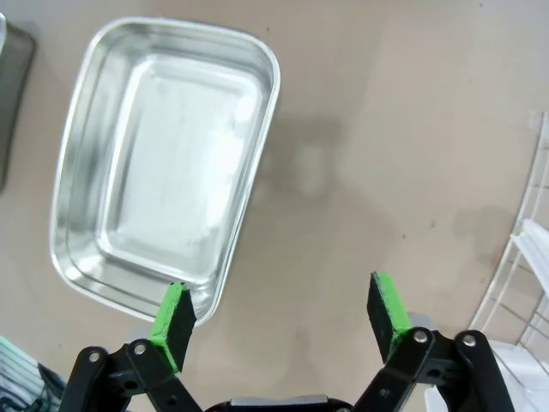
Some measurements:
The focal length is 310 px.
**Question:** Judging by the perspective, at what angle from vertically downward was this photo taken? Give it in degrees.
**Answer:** 9

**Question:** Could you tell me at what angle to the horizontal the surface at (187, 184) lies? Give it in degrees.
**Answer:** 0

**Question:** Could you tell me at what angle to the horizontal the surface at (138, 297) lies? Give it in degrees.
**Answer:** 84

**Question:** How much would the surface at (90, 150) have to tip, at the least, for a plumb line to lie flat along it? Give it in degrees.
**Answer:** 10

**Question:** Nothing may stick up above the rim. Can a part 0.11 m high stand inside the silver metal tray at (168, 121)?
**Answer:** No.

